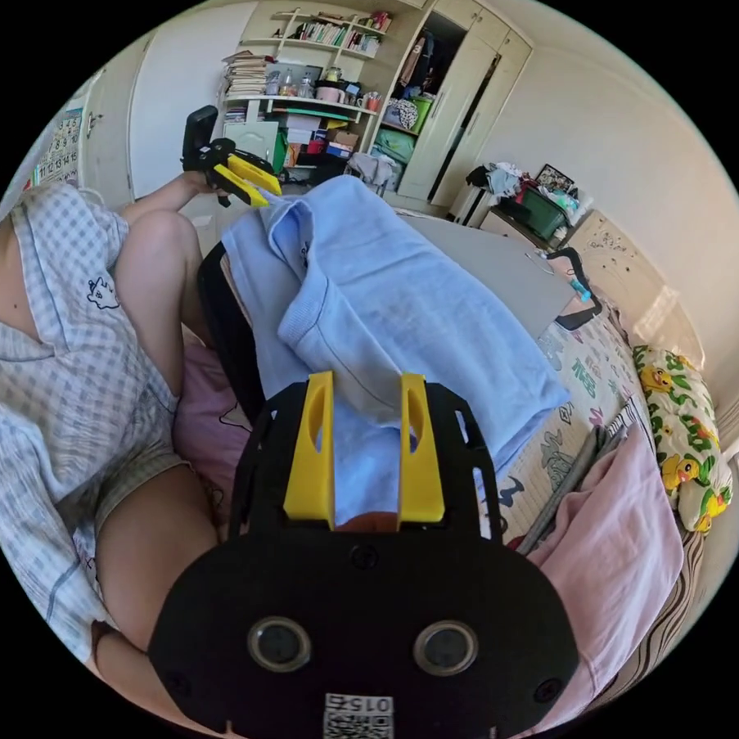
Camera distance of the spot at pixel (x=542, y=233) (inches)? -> 58.8 in
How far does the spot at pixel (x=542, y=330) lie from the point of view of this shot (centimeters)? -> 41.6 cm
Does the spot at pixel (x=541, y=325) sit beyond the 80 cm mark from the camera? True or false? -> False
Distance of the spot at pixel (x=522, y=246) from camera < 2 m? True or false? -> True
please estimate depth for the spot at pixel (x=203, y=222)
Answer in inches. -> 49.3 in
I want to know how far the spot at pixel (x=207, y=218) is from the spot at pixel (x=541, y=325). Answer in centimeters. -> 209.9 cm
